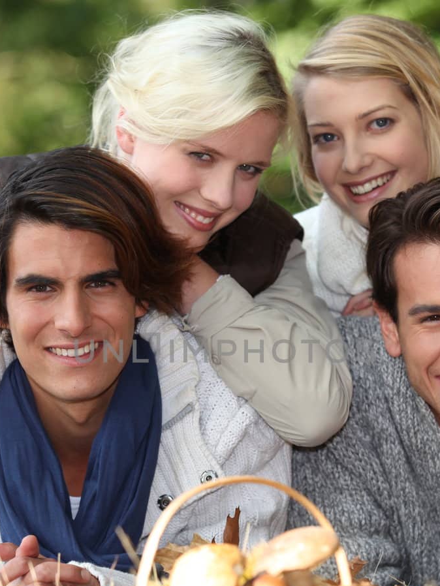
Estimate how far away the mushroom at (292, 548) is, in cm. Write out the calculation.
Edge pixels: (246, 558), (339, 543)
True span ≈ 20.1 cm
Span in pixels = √((339 − 246)² + (558 − 543)²) = 94 px
Focal length ≈ 1070 px
Distance = focal length × true span / span in pixels = 1070 × 20.1 / 94 = 228.8 cm
